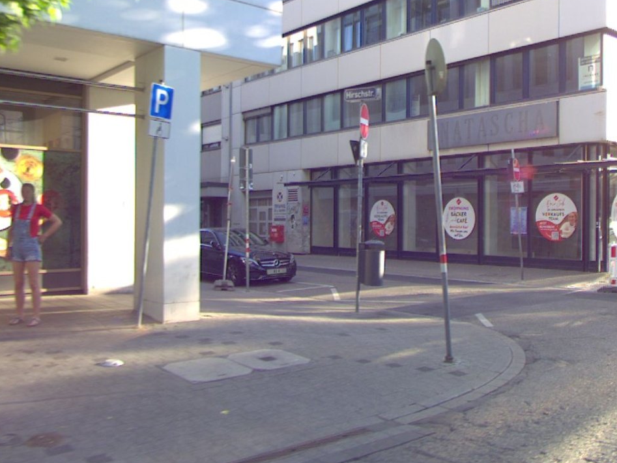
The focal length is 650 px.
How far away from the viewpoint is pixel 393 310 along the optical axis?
37.2ft

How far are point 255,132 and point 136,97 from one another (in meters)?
22.0

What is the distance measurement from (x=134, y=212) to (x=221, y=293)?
11.9 feet

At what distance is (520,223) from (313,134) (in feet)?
34.8

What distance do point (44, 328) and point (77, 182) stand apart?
4261mm

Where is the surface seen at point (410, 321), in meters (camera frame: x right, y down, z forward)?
(1.58, 1.33, 9.96)

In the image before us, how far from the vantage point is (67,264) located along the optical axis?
11952 millimetres

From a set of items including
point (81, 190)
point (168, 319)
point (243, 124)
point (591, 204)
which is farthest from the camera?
point (243, 124)

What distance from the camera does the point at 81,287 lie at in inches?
477

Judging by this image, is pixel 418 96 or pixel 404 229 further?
pixel 418 96

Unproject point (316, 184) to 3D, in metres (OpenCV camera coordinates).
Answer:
(0.37, -1.88, 26.63)

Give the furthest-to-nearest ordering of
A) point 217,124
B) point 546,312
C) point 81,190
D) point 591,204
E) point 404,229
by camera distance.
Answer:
point 217,124 → point 404,229 → point 591,204 → point 81,190 → point 546,312

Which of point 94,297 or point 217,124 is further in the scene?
point 217,124

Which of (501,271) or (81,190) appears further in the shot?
(501,271)

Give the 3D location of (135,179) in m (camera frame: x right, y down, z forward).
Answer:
(-2.63, -0.77, 9.87)

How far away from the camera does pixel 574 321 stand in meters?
9.88

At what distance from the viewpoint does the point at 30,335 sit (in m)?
8.03

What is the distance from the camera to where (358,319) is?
9869 mm

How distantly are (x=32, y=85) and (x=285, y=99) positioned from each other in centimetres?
1864

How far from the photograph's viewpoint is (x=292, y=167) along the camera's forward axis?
2901 cm

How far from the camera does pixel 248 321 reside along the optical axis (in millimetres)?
9273

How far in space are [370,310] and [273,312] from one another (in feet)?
6.36

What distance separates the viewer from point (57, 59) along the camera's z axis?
1070 centimetres
